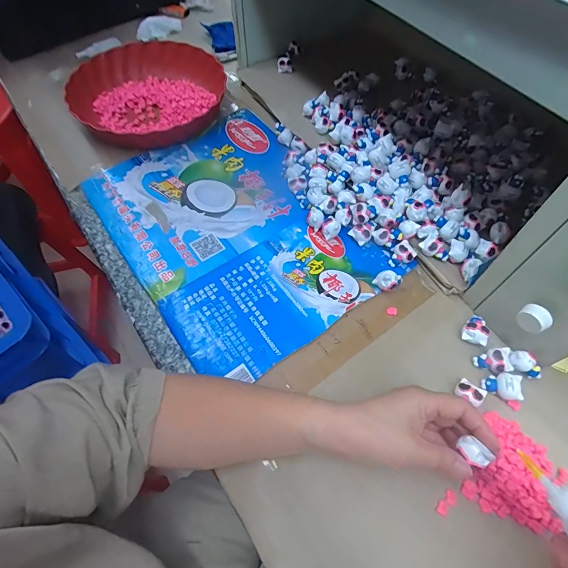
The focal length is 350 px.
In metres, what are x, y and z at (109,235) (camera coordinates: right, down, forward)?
(-0.236, -0.066, 0.474)

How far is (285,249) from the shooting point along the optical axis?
0.450m

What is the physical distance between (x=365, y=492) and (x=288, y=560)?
8.9 centimetres

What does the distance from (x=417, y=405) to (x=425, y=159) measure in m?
0.328

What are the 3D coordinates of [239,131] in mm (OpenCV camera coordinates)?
(-72, -248, 570)

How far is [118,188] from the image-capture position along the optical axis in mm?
514

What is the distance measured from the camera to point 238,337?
390 millimetres

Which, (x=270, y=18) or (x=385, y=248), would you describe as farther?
(x=270, y=18)

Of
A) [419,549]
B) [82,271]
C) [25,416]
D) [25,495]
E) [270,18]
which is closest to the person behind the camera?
[25,495]

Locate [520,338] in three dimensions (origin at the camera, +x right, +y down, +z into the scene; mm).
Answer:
(249, 58, 370)

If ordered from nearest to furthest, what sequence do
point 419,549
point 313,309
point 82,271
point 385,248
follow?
1. point 419,549
2. point 313,309
3. point 385,248
4. point 82,271

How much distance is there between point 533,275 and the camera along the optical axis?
319mm

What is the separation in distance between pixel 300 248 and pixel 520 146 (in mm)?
358

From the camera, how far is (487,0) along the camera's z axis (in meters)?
0.255

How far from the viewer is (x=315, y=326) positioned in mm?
395

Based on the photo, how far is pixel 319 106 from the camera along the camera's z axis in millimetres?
545

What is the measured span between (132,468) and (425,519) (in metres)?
0.258

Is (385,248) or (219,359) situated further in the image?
(385,248)

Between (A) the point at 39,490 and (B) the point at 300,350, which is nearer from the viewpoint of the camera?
(A) the point at 39,490

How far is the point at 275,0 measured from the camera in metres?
0.585

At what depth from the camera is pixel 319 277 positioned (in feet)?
1.408

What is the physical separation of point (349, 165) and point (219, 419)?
360 millimetres

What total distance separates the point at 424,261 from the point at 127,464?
1.231 feet
